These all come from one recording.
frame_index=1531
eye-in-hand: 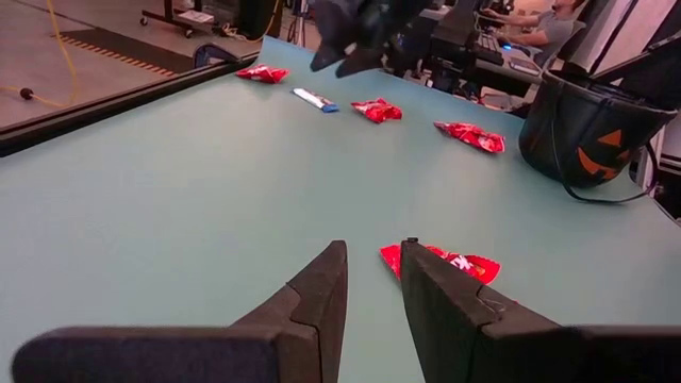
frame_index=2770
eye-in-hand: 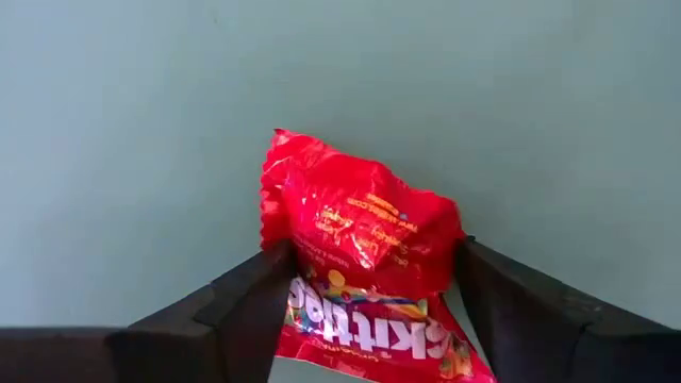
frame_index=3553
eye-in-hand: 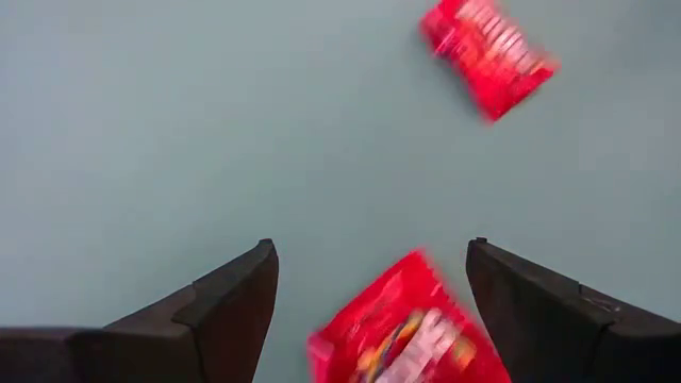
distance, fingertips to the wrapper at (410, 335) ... 5.0 centimetres.
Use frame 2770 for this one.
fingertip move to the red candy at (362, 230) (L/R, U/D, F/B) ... Left by 0.5 centimetres; up by 1.9 centimetres; back by 2.1 centimetres.
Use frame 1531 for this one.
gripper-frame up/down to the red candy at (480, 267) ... Down by 10.2 centimetres.
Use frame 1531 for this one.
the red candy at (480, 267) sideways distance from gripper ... Right by 10.5 centimetres.
